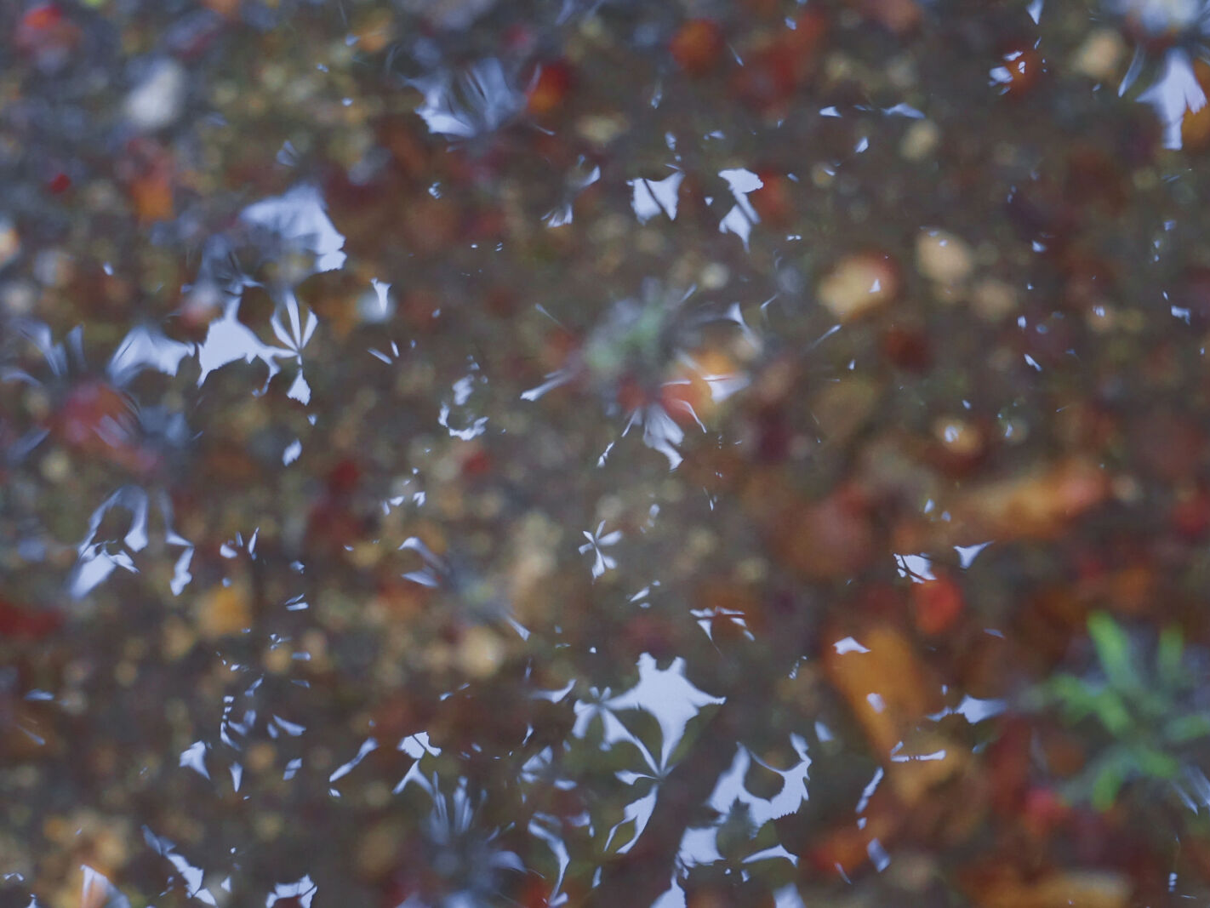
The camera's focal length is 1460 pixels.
Input: What's the camera's distance to the green plant sprout at (1130,710) in mm?
Output: 411 millimetres
Input: What's the camera's distance to the small stone at (858,285) in mm?
Output: 430 millimetres
Input: Could you tell me whether the small stone at (858,285) would fit into a gap 30 millimetres wide?
Output: yes
Input: So how far is the green plant sprout at (1130,710) from the small stone at (858,285) in mm?
Output: 145 millimetres
